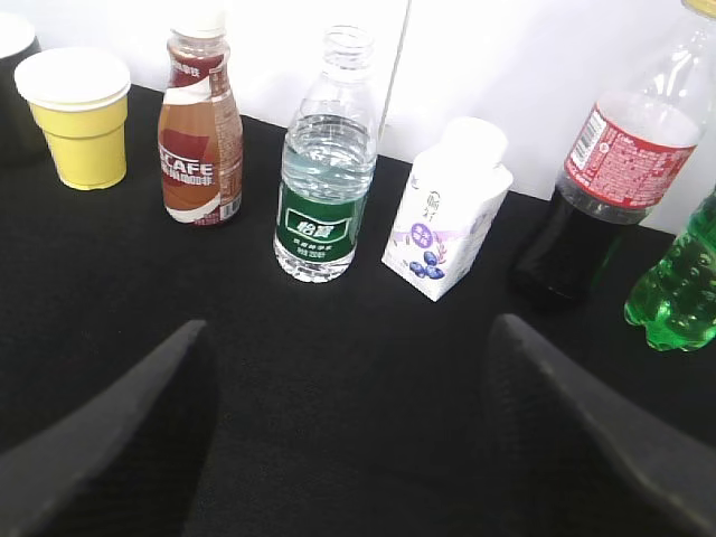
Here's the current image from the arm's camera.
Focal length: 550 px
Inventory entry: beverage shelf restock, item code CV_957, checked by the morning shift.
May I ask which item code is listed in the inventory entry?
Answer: The item code listed is CV_957.
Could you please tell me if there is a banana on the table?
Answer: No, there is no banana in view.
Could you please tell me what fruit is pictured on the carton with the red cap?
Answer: The carton's cap is white; it shows blueberries.
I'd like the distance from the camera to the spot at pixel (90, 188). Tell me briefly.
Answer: The depth of the spot at pixel (90, 188) is 40.8 cm.
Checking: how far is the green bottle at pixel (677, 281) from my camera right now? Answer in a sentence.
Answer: The range from the camera to the green bottle at pixel (677, 281) is 37.0 cm.
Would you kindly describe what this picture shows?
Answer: Several drinks, including bottles, a carton and a yellow cup, stand in a row on a black surface, with dark blurry gripper fingers in the foreground.
